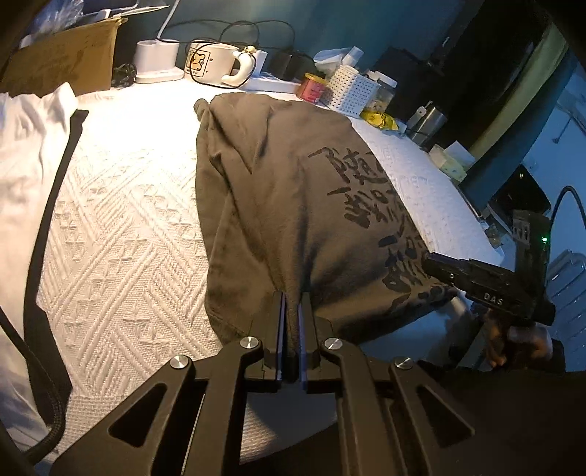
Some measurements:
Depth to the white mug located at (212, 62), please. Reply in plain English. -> Roughly 28.5 cm from the viewpoint.
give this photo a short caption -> robot gripper at a dark garment
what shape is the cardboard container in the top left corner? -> it's boxy, with flat sides.
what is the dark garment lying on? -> it's lying on a white textured cloth covering the table.
